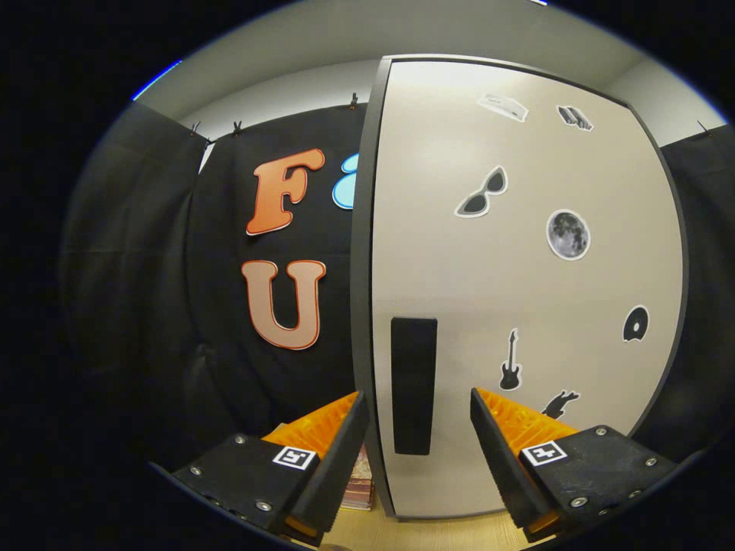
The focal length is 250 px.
(1) What's the depth of the cabinet door near (537,291) in this frame, in m? Roughly is fine. Number only.
Solution: 0.16
(2) distance camera point (581,135)
(Unit: m) Roughly is fine. Number only.
Solution: 0.14
(3) What's the camera depth reading for point (210,353), in m? Roughly is fine. Number only.
Solution: 0.76
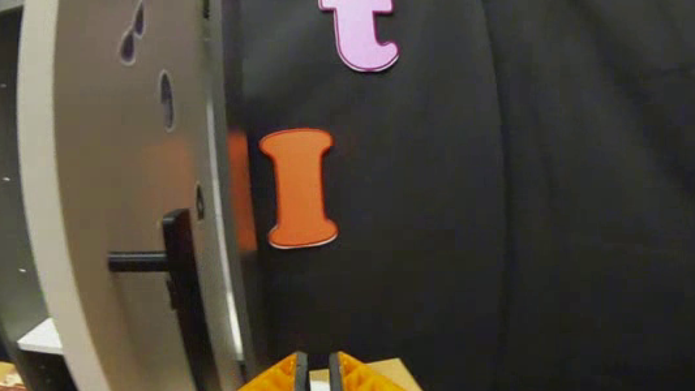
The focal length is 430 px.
(4) What's the depth of point (133,154) in this frame, in m? Roughly is fine. Number only.
Solution: 0.16
(5) distance camera the handle near (166,258)
(Unit: m) Roughly is fine. Number only.
Solution: 0.12
(6) What's the camera depth reading for point (296,310), in m? Roughly is fine. Number only.
Solution: 0.86
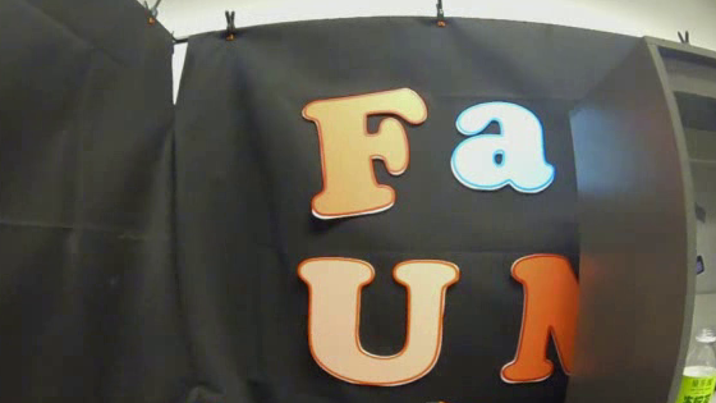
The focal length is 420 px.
(7) What's the depth of the cabinet near (637,248) in this frame, in m? Roughly is fine. Number only.
Solution: 0.45
(8) distance camera point (506,284)
(Unit: m) Roughly is fine. Number only.
Solution: 0.79
(9) What's the camera depth reading for point (602,42), in m? Roughly is fine. Number only.
Solution: 0.96
